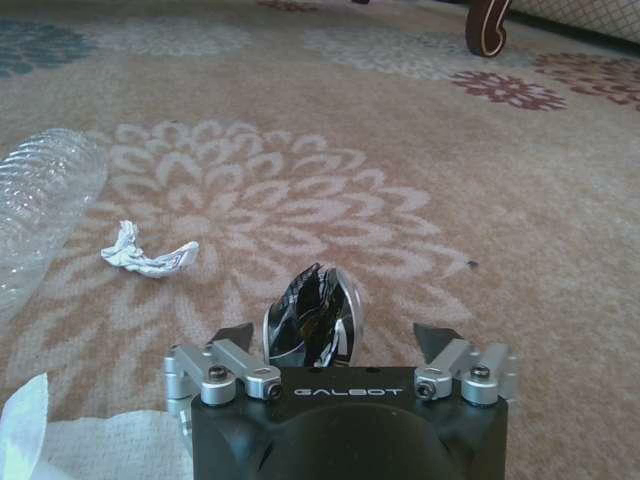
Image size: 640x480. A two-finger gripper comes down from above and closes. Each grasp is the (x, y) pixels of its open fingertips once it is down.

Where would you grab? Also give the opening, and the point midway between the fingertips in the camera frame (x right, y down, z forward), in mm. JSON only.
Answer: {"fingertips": [[109, 230], [206, 267]], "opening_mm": 88, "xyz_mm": [-118, 4, 290]}

